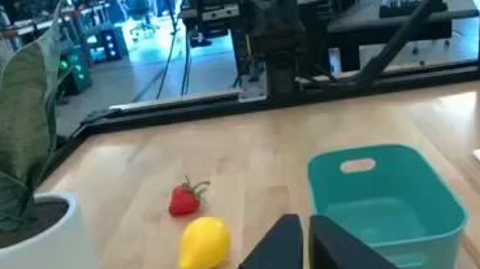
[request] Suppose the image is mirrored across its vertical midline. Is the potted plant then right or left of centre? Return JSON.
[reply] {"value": "right"}
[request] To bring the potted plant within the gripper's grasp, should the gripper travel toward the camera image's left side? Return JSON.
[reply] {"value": "yes"}
